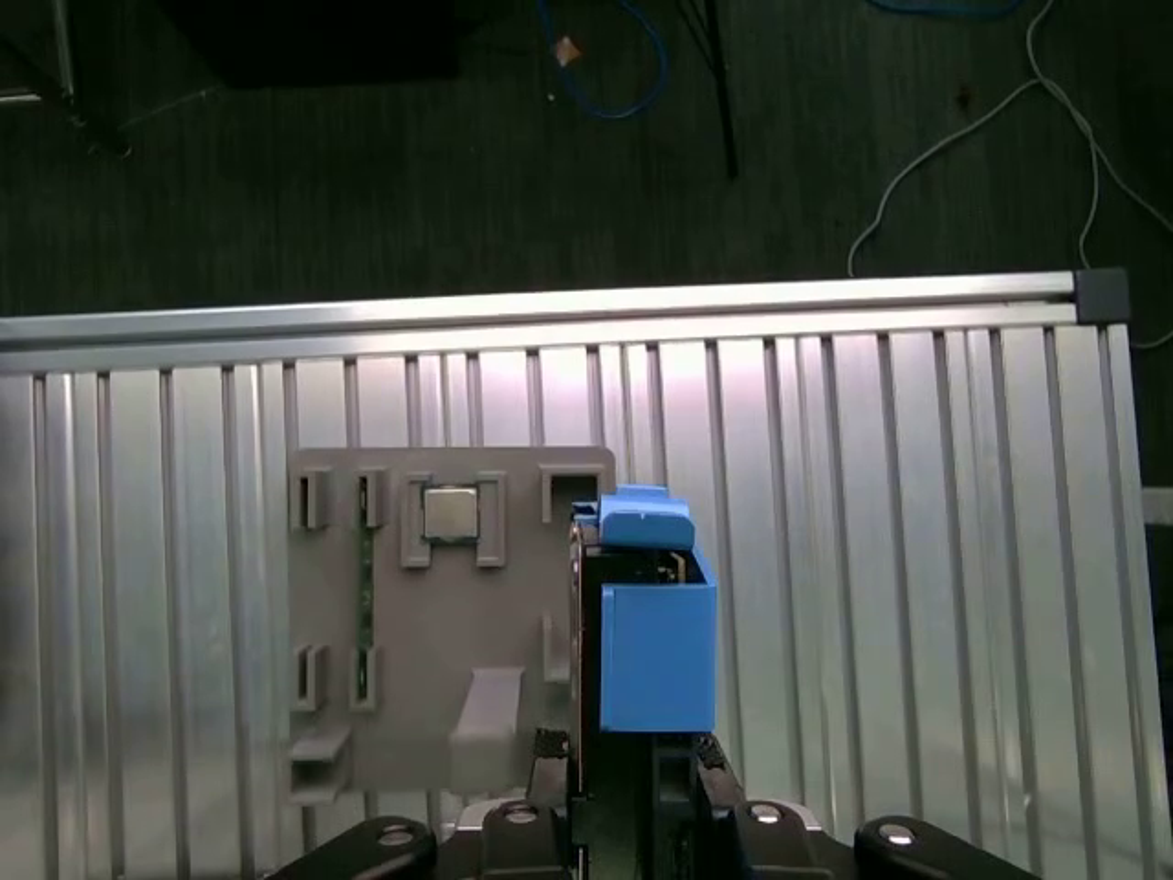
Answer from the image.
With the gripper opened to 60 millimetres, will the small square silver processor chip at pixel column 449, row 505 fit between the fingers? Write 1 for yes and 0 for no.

1

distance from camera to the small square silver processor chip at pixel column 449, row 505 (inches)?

Roughly 17.5 inches.

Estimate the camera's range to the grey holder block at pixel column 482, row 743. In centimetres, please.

About 32.2 centimetres.

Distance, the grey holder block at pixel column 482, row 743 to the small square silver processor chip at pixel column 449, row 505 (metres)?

Just about 0.161 metres.

